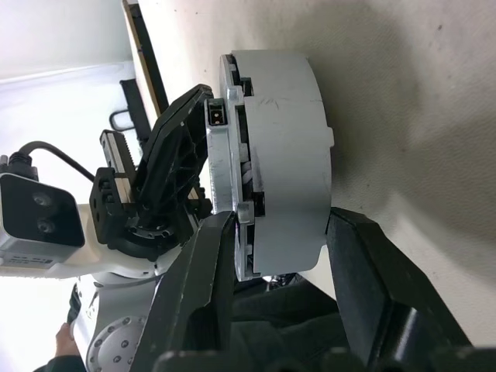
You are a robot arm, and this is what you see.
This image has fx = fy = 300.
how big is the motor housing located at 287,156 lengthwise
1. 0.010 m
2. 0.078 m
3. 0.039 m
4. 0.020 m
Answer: 2
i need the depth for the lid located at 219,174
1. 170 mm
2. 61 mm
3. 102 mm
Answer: 3
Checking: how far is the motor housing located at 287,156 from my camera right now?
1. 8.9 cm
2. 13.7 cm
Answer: 1
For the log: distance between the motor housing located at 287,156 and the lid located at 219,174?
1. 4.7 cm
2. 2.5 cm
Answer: 2
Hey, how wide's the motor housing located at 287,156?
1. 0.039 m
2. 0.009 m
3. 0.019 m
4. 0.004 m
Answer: 1
